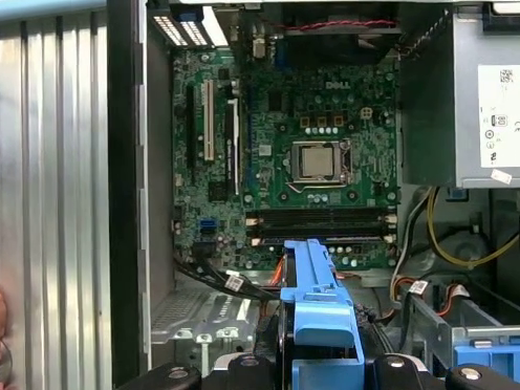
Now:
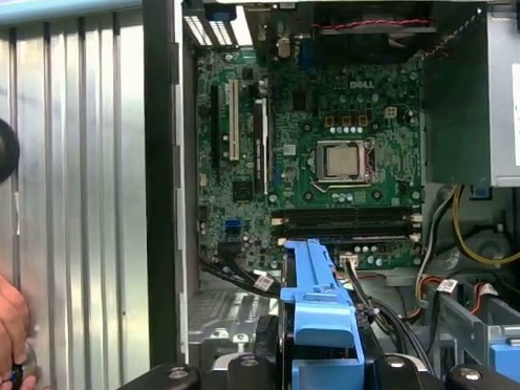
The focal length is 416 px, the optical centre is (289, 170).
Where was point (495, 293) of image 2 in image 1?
[467, 294]
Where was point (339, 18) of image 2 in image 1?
[304, 18]
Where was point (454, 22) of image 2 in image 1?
[424, 23]
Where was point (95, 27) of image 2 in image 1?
[73, 27]
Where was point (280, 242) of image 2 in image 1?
[254, 243]
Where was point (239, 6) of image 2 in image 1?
[206, 7]
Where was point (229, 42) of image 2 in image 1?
[204, 42]
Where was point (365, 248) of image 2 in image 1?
[339, 249]
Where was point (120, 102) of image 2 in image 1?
[97, 102]
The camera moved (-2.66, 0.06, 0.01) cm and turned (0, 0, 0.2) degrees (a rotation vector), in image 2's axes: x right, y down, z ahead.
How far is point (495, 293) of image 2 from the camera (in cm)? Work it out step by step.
Match in image 1: (467, 294)
Lens distortion: small
Without the rotation = (467, 294) rotated by (0, 0, -0.2) degrees = (467, 293)
Disparity in x = 467 − 495 = -28 px
Pixels from centre = 467 − 289 = 178 px
Depth = (focal length × move right − pixels from centre × move ahead) ÷ disparity = (416 × (-2.66) − 178 × 0.01) ÷ (-28) = (-1106.56 − 1.78) ÷ (-28) = -1108.34 ÷ (-28) = 39.6 cm
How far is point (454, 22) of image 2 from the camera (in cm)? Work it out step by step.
Match in image 1: (424, 23)
Lens distortion: small
Without the rotation = (424, 23) rotated by (0, 0, -0.2) degrees = (423, 23)
Disparity in x = 423 − 454 = -31 px
Pixels from centre = 423 − 289 = 134 px
Depth = (focal length × move right − pixels from centre × move ahead) ÷ disparity = (416 × (-2.66) − 134 × 0.01) ÷ (-31) = (-1106.56 − 1.34) ÷ (-31) = -1107.9 ÷ (-31) = 35.7 cm
